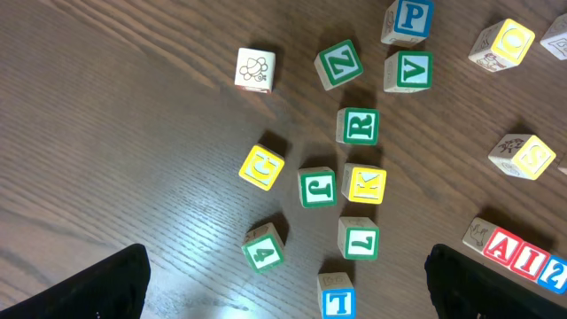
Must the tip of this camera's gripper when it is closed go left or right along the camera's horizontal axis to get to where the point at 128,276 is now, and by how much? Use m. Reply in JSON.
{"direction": "left", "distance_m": 0.045}

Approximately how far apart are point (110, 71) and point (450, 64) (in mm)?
318

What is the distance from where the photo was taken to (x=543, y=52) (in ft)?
0.890

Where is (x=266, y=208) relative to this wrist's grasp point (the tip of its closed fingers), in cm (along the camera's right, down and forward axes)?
(-1.8, 1.3, 18.4)

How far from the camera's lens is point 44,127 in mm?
265

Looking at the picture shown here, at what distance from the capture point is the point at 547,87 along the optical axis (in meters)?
0.275

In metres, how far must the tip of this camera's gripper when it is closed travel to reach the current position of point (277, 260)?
0.168

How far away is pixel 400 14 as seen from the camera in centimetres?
23.5

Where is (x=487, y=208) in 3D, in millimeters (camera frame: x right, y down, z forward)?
(202, 49, 286)

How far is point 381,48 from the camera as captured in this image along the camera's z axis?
0.267 meters

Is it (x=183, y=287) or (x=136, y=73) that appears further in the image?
(x=183, y=287)

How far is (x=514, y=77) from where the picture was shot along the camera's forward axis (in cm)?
27.3

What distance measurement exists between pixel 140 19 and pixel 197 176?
0.500ft

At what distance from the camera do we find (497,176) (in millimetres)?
282

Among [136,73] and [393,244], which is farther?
[393,244]

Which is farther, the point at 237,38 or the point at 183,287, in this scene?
the point at 183,287

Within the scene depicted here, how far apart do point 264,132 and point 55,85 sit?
0.197 m

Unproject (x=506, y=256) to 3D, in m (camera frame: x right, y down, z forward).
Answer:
(0.200, 0.087, 0.258)

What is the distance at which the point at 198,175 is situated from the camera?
0.900 feet

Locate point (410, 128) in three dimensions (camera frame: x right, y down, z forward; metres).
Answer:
(0.120, -0.030, 0.275)

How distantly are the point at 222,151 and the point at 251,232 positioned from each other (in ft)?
0.266

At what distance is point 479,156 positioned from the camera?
0.280m

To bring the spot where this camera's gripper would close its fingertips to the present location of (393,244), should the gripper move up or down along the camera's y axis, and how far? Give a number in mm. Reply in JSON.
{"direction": "down", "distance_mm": 50}

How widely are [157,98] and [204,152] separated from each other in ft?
0.216

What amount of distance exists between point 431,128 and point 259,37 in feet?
0.603
